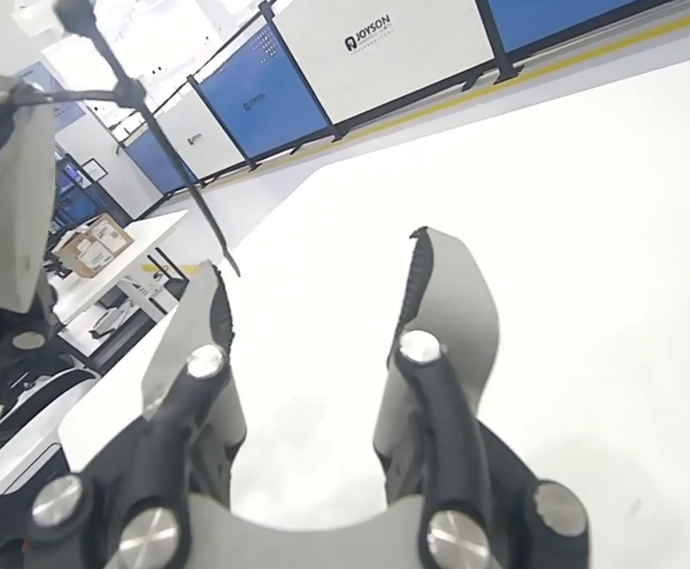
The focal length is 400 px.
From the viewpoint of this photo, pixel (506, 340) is 0.24 m away.
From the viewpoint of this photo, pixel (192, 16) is 4.60 m away.
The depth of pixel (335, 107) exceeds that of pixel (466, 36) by 0.72 m.
